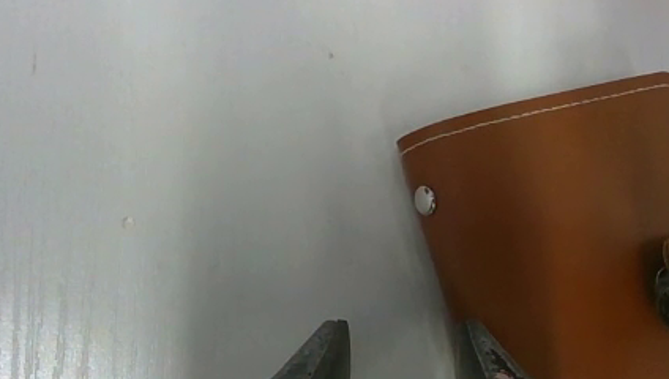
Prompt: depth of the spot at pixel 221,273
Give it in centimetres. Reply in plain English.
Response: Looking through the camera, the spot at pixel 221,273 is about 15.0 cm away.

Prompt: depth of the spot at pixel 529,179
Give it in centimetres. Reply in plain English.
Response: Looking through the camera, the spot at pixel 529,179 is about 15.7 cm away.

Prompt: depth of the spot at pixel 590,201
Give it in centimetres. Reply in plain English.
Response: Looking through the camera, the spot at pixel 590,201 is about 15.8 cm away.

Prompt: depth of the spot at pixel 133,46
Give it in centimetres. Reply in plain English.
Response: Looking through the camera, the spot at pixel 133,46 is about 15.7 cm away.

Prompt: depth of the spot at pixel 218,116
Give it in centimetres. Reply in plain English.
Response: Looking through the camera, the spot at pixel 218,116 is about 15.7 cm away.

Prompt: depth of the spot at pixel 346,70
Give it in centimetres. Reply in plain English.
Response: Looking through the camera, the spot at pixel 346,70 is about 16.6 cm away.

